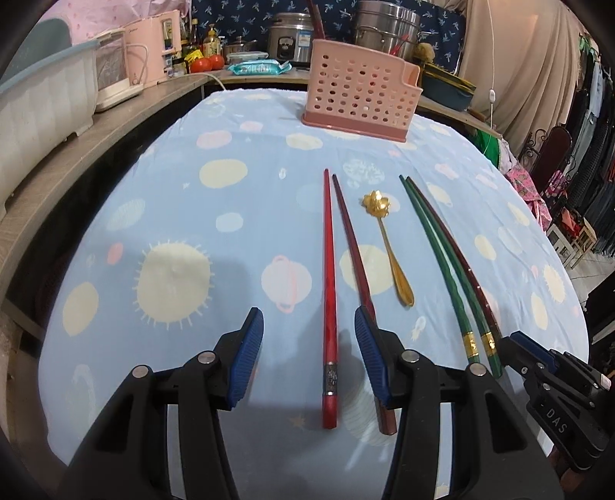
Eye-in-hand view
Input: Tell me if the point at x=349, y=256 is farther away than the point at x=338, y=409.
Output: Yes
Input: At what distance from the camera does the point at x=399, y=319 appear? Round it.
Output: 15 cm
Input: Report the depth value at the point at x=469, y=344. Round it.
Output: 14 cm
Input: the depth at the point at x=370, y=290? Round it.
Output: 16 cm
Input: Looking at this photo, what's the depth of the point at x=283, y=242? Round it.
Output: 18 cm
